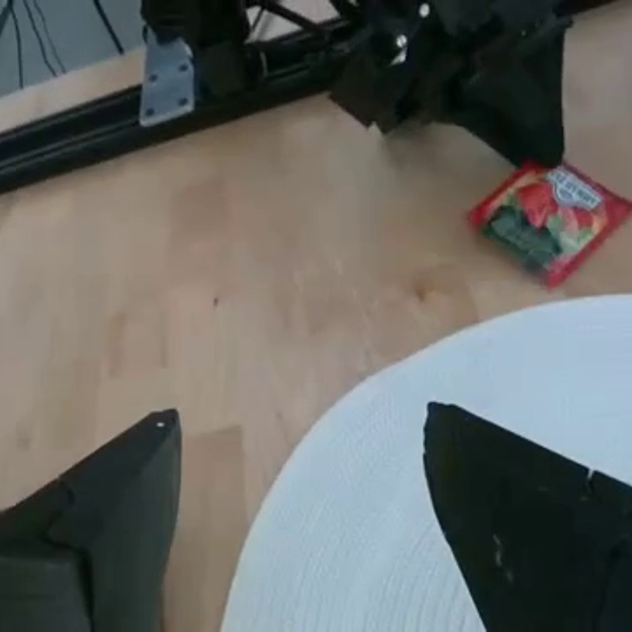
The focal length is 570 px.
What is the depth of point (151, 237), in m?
0.427
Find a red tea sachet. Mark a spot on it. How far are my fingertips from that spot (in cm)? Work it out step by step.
Where the fingertips would meet: pixel (297, 421), depth ≈ 11.0 cm
Red tea sachet: pixel (550, 213), depth ≈ 31.1 cm
Ahead = object depth − fingertip depth = 31.1 − 11.0 = 20.1 cm
Right of the fingertips ≈ 15.8 cm
Down from the fingertips ≈ -7.9 cm
Distance = √(ahead² + right² + down²) = √(20.1² + 15.8² + (-7.9)²) = 26.8 cm
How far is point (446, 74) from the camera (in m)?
0.306
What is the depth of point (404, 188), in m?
0.377
